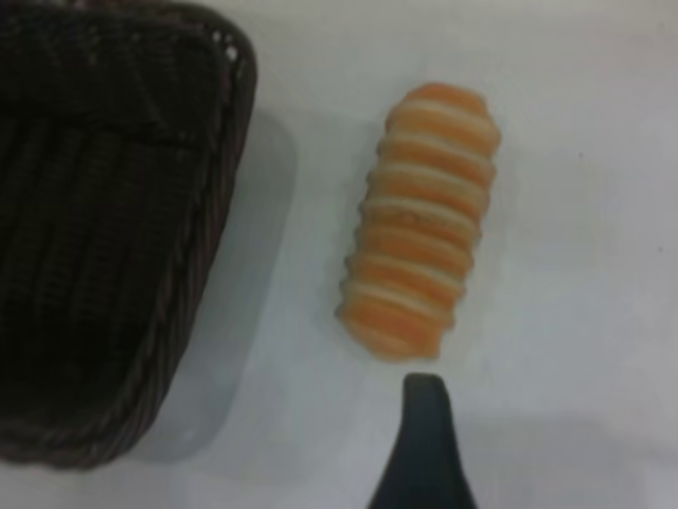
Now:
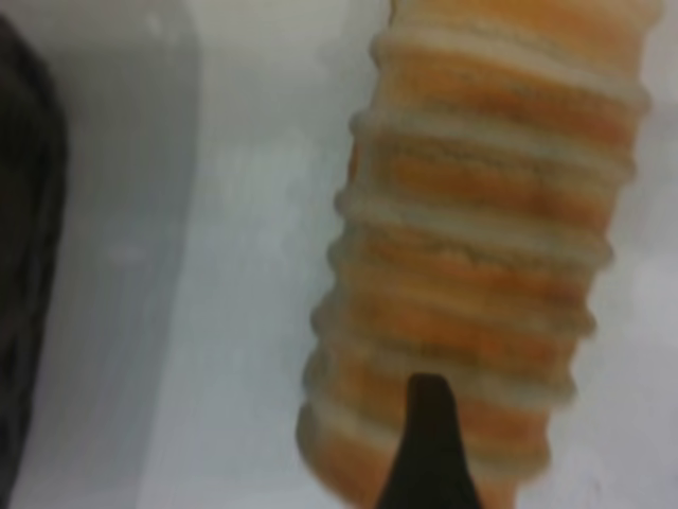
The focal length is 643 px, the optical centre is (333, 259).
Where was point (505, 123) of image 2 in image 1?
[434, 168]
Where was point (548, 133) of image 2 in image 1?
[452, 173]
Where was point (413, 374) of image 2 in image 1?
on the gripper
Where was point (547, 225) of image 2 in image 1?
[452, 209]
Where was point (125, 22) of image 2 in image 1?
[259, 138]
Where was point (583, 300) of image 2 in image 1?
[472, 247]
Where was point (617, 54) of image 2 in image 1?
[484, 147]
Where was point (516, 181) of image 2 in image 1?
[438, 190]
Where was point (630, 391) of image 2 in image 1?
[507, 316]
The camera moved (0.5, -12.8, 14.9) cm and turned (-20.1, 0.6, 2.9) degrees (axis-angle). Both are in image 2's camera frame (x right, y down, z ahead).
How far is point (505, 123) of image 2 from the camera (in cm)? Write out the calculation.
Match in image 1: (434, 168)
Lens distortion: small
Corrected for the turn = (434, 168) rotated by (20.1, -0.6, -2.9) degrees = (428, -90)
Parallax in y = -90 − 123 = -213 px
Pixels from centre = -90 − 259 = -349 px
Depth = (focal length × move down − pixels from centre × move ahead) ÷ parallax = (643 × (-12.8) − (-349) × 14.9) ÷ (-213) = (-8230.4 − (-5200.1)) ÷ (-213) = -3030.3 ÷ (-213) = 14.2 cm
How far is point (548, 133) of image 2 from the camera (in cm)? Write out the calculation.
Match in image 1: (452, 173)
Lens distortion: small
Corrected for the turn = (452, 173) rotated by (20.1, -0.6, -2.9) degrees = (448, -85)
Parallax in y = -85 − 133 = -218 px
Pixels from centre = -85 − 259 = -344 px
Depth = (focal length × move down − pixels from centre × move ahead) ÷ parallax = (643 × (-12.8) − (-344) × 14.9) ÷ (-218) = (-8230.4 − (-5125.6)) ÷ (-218) = -3104.8 ÷ (-218) = 14.2 cm
